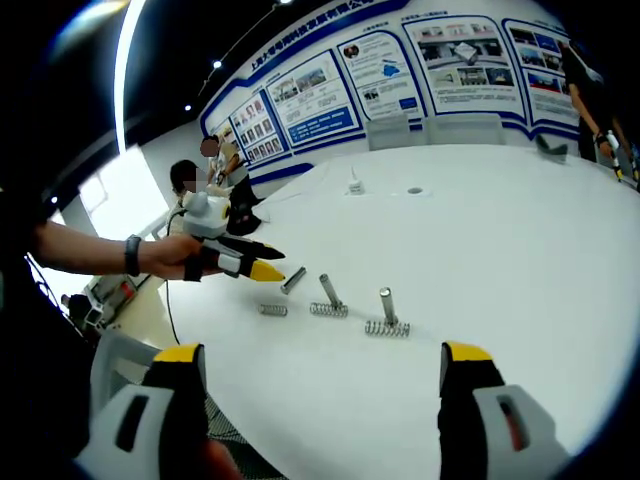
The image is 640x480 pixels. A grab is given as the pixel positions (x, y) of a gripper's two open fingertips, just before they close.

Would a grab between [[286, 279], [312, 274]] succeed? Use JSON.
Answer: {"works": false, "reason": "slips"}

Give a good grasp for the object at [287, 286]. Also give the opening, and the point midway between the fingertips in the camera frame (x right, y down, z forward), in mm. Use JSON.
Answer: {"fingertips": [[282, 296], [307, 266]], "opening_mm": 76, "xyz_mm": [-49, 58, 361]}

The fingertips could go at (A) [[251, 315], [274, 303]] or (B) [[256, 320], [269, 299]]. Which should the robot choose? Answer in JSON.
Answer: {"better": "B", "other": "slips"}

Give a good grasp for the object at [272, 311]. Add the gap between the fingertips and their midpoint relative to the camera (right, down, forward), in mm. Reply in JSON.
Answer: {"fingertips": [[261, 326], [277, 296]], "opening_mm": 63, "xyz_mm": [-87, 101, 322]}

